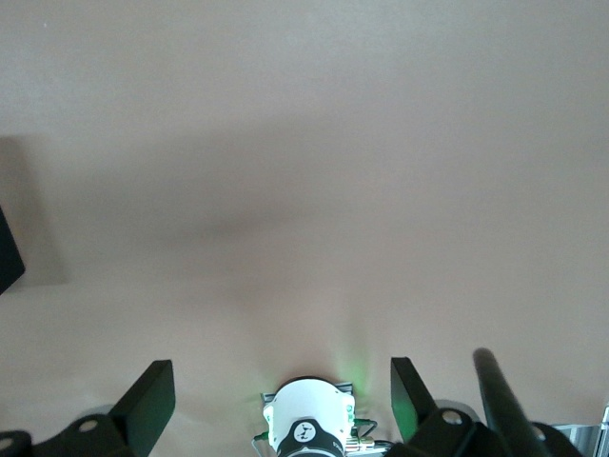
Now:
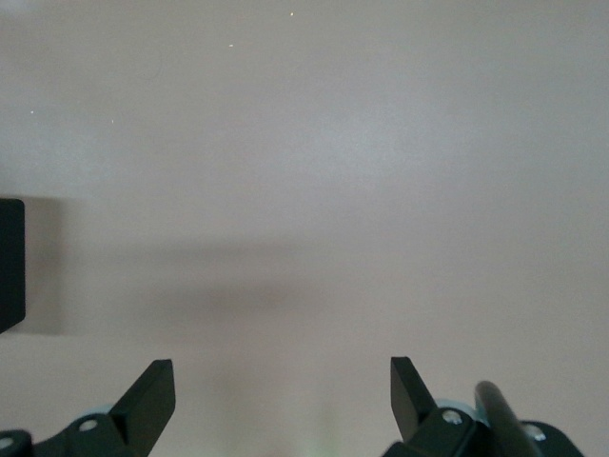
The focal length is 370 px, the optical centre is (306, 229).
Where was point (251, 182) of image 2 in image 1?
[237, 84]
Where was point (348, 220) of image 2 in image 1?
[360, 116]
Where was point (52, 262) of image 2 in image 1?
[33, 209]
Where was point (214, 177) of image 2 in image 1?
[191, 84]
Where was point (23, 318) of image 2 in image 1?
[23, 271]
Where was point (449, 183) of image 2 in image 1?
[482, 52]
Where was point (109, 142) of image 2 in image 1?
[51, 55]
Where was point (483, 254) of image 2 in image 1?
[522, 138]
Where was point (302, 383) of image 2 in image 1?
[325, 297]
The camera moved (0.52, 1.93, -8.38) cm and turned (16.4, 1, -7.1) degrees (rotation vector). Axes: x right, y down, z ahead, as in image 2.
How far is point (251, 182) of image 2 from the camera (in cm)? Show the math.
In image 1: (237, 84)
Lens distortion: small
Corrected for the turn = (237, 84) rotated by (-16.4, -1, 7.1) degrees = (246, 189)
Disparity in y = 189 - 182 = 7 px, too small to triangulate
Depth ≈ 63.2 cm
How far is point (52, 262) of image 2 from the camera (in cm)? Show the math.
In image 1: (33, 209)
Lens distortion: small
Corrected for the turn = (33, 209) rotated by (-16.4, -1, 7.1) degrees = (17, 281)
Disparity in x = 17 - 52 = -35 px
Pixels from centre = 17 - 306 = -289 px
Depth = (focal length · move right - pixels from centre · move ahead) / disparity = (370 · 0.52 - (-289) · (-8.38)) / (-35) = (192.4 - 2421.82) / (-35) = -2229.42 / (-35) = 63.7 cm
